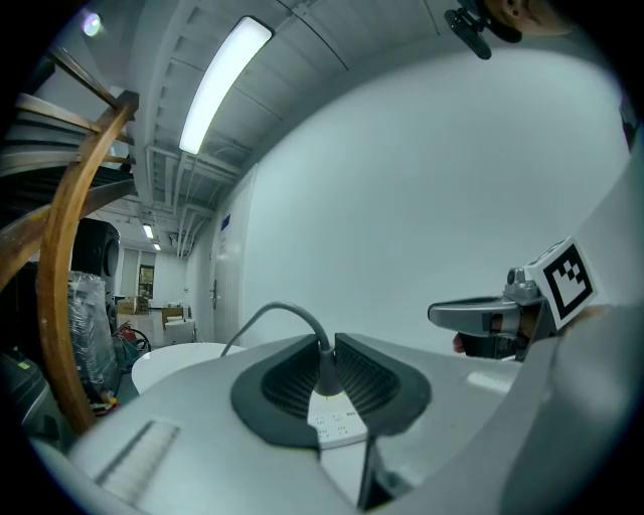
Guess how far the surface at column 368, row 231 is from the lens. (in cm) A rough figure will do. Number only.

45

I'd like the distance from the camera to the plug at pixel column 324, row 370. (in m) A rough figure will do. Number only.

0.10

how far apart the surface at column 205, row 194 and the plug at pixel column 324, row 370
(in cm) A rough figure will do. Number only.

264

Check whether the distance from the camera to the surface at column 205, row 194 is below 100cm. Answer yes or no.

no

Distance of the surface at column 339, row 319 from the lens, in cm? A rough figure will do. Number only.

47

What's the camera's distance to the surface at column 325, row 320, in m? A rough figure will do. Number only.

0.50

